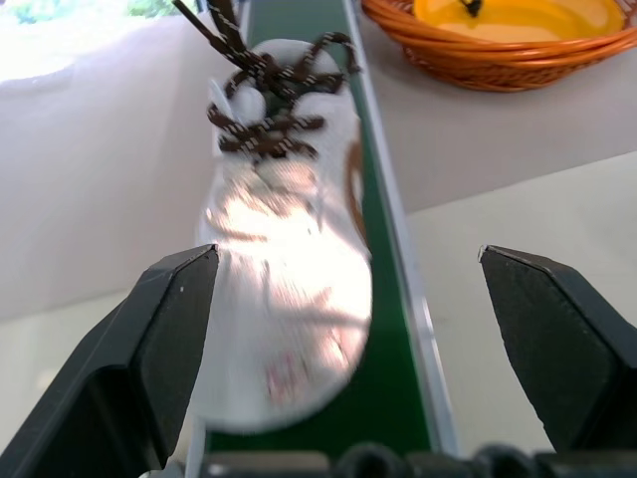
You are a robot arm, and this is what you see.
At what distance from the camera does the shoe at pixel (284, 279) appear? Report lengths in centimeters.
Close to 13.6 cm.

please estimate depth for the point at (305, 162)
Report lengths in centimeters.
That's 16.3 cm.

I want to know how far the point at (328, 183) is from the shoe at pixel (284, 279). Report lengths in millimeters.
Around 45 mm.

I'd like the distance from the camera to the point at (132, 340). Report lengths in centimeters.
The depth is 6.2 cm.

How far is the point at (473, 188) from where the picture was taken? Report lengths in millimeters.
Roughly 285 mm from the viewpoint.

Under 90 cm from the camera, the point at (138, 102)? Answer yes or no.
Yes

